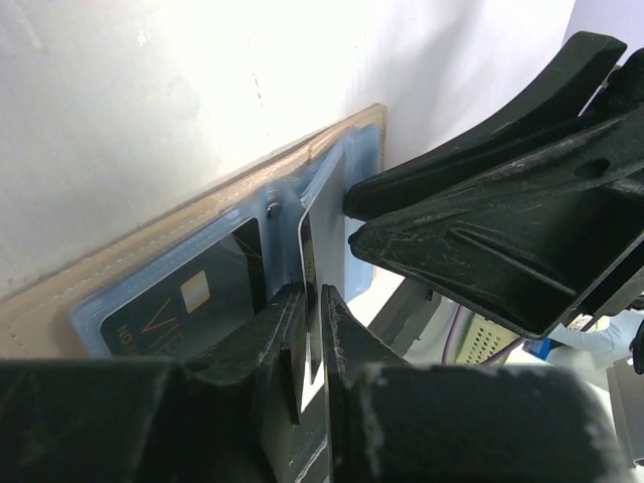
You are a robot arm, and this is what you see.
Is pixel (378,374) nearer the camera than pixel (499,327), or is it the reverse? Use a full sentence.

Depth-wise, of pixel (378,374) and pixel (499,327), the nearer is pixel (378,374).

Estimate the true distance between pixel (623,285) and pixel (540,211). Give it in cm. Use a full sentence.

Between pixel (623,285) and pixel (540,211), the distance is 4.2 centimeters.

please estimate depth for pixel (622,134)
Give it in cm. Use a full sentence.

Pixel (622,134) is at a depth of 12.1 centimeters.

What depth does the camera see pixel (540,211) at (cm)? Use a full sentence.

From the lens, pixel (540,211) is about 13.2 centimeters away.

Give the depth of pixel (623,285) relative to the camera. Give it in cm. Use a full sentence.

Pixel (623,285) sits 13.8 centimeters from the camera.

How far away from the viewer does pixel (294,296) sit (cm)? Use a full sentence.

The camera is separated from pixel (294,296) by 12.1 centimeters.

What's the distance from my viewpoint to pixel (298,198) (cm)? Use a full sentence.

Pixel (298,198) has a depth from the camera of 13.3 centimeters.

